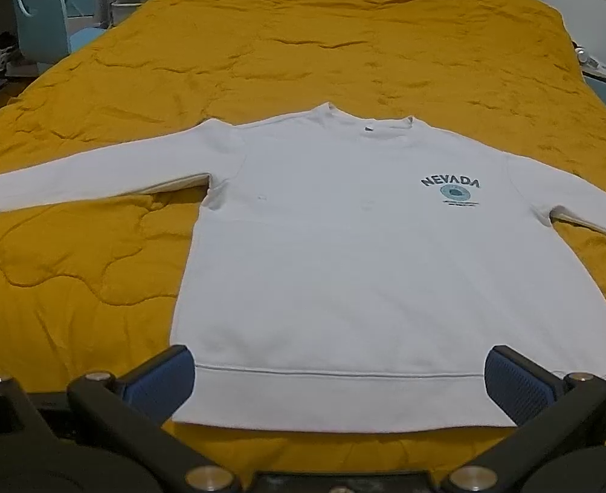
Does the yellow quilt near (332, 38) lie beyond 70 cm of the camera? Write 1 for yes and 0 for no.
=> 1
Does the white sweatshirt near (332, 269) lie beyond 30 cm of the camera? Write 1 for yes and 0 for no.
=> 1
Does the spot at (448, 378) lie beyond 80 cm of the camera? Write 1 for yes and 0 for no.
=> 0
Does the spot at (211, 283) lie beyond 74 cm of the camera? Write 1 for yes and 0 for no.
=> 0
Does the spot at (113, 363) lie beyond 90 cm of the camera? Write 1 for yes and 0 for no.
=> 0
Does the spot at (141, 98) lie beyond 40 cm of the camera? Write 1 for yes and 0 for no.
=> 1
